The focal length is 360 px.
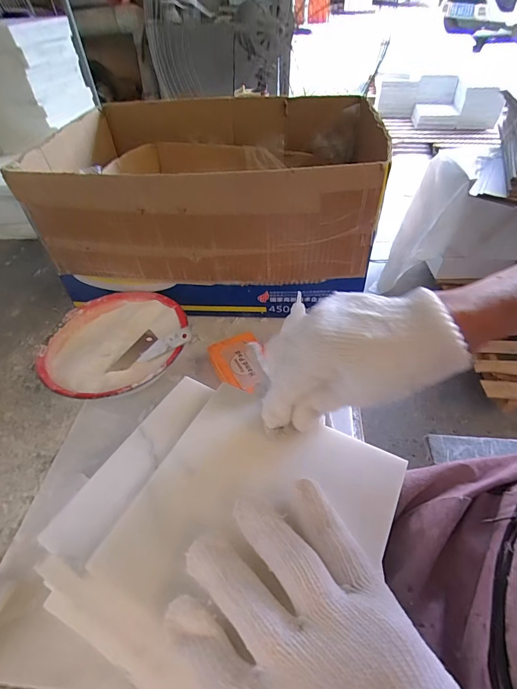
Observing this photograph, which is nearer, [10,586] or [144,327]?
[10,586]

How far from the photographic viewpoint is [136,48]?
203.4 centimetres

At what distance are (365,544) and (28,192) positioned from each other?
0.46 metres

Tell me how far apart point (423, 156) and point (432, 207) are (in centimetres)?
125.7

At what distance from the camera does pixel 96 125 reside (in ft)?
1.78

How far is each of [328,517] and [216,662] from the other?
0.09 metres

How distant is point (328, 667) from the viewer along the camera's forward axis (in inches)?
6.05

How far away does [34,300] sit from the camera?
573mm

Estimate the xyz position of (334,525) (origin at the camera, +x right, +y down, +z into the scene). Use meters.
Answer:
(0.043, 0.103, 0.205)

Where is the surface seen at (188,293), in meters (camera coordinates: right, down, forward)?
(-0.092, -0.069, 0.472)

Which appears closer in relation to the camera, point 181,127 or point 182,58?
point 181,127

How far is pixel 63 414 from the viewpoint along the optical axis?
0.42 m

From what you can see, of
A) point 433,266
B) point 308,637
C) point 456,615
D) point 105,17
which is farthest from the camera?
point 105,17

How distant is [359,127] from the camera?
1.760 feet

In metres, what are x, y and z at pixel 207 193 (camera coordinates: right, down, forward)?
(-0.052, -0.155, 0.360)

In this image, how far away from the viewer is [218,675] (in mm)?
163

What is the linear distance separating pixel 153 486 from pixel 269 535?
9.1cm

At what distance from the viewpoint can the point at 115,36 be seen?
1.95 m

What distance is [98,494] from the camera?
9.87 inches

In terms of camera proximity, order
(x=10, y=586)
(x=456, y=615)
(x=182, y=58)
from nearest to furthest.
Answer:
(x=10, y=586) < (x=456, y=615) < (x=182, y=58)

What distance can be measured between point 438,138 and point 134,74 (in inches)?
78.22

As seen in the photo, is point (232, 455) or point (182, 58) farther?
point (182, 58)

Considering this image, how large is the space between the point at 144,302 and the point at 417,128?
2.67m
